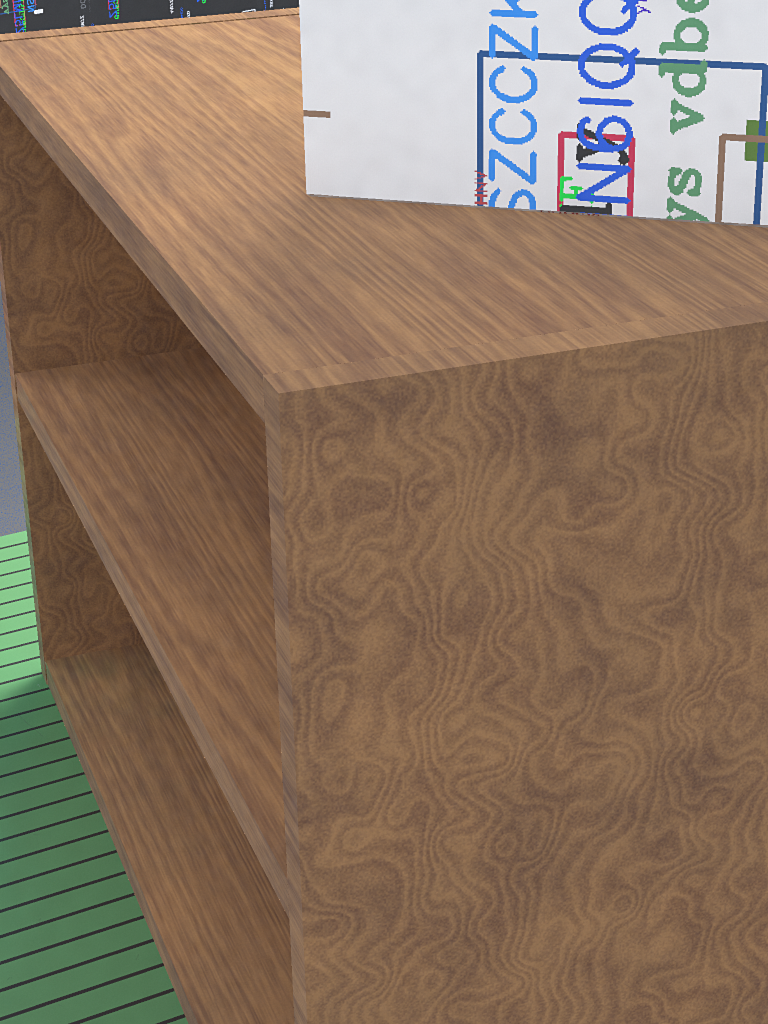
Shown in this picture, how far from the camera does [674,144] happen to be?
530 mm

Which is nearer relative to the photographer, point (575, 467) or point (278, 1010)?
point (575, 467)

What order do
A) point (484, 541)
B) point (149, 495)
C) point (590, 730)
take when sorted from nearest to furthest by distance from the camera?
point (484, 541) → point (590, 730) → point (149, 495)

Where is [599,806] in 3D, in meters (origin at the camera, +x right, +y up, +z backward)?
(0.054, -0.074, -0.506)

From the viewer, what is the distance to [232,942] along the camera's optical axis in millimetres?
694

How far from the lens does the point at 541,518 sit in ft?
1.527

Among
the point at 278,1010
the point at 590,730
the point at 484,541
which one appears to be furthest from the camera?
the point at 278,1010

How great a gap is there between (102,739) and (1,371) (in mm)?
2607

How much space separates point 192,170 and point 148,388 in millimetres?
218

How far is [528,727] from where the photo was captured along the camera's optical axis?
1.601ft

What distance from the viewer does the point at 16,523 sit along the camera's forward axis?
9.217 feet

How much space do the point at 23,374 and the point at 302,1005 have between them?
386 mm

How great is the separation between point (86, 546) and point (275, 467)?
0.434 meters

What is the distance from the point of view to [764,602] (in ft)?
1.632

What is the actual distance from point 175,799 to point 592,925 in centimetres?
28.9

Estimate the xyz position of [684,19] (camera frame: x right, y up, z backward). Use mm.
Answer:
(77, 126, -515)

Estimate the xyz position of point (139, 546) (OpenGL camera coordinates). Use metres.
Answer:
(-0.082, -0.012, -0.672)

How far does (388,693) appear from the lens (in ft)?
1.543

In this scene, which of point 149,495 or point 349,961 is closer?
point 349,961

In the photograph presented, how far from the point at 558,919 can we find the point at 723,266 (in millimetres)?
171

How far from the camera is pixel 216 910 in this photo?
2.334 ft

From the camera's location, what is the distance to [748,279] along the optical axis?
494 mm

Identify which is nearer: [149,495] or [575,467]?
[575,467]
